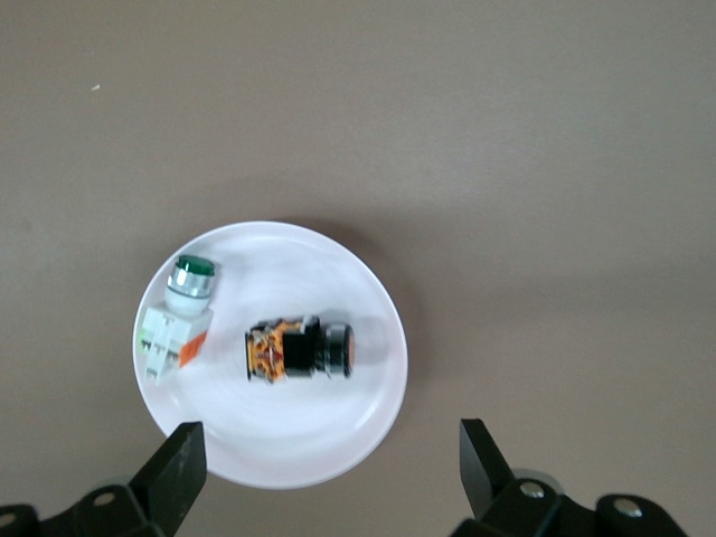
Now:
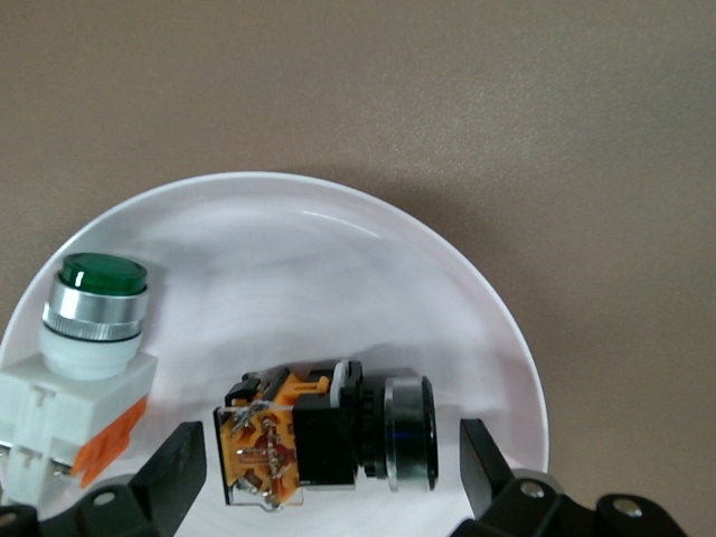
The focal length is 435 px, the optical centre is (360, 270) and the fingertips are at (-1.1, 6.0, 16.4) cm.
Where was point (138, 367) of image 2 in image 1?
[206, 314]
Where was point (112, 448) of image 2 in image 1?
[191, 352]
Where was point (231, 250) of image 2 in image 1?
[255, 256]
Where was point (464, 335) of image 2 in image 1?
[372, 306]
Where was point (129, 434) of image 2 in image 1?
[198, 348]
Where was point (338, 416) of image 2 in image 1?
[304, 337]
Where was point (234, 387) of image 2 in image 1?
[254, 325]
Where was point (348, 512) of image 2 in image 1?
[308, 391]
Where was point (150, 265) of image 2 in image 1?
[215, 262]
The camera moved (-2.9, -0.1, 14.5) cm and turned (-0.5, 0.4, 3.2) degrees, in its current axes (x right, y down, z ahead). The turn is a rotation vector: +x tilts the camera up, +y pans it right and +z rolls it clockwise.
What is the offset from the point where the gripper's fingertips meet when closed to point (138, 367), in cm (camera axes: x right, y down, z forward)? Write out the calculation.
Same point in image 1: (206, 314)
Lens distortion: small
With the camera's turn undone = (206, 314) rotated by (0.5, -0.4, -3.2) degrees = (205, 319)
Parallax in x = 205 - 138 = 67 px
Pixels from centre = 205 - 360 = -155 px
Depth = (focal length * move right - pixels from centre * move ahead) / parallax = (435 * (-2.9) - (-155) * 14.5) / 67 = (-1261.5 - (-2247.5)) / 67 = 986 / 67 = 14.7 cm
Right of the camera = (x - centre x) * depth / focal length = (138 - 360) * 14.7 / 435 = -7.5 cm
Down from the camera = (y - centre y) * depth / focal length = (367 - 270) * 14.7 / 435 = 3.3 cm
Offset = (right, down, depth) - fingertips = (-7.5, 3.3, 14.7) - (-1.1, 6.0, 16.4) = (-6.4, -2.7, -1.7) cm
Is that point where the fingertips would close? no
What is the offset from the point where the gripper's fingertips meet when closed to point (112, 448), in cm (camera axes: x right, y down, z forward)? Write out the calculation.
Same point in image 1: (191, 352)
Lens distortion: small
With the camera's turn undone = (191, 352) rotated by (0.5, -0.4, -3.2) degrees = (193, 358)
Parallax in y = 358 - 448 = -90 px
Pixels from centre = 358 - 270 = 88 px
Depth = (focal length * move down - pixels from centre * move ahead) / parallax = (435 * (-0.1) - 88 * 14.5) / (-90) = (-43.5 - 1276) / (-90) = -1319.5 / (-90) = 14.7 cm
Right of the camera = (x - centre x) * depth / focal length = (112 - 360) * 14.7 / 435 = -8.4 cm
Down from the camera = (y - centre y) * depth / focal length = (448 - 270) * 14.7 / 435 = 6.0 cm
Offset = (right, down, depth) - fingertips = (-8.4, 6.0, 14.7) - (-1.1, 6.0, 16.4) = (-7.3, 0.0, -1.7) cm
Is that point where the fingertips would close? no
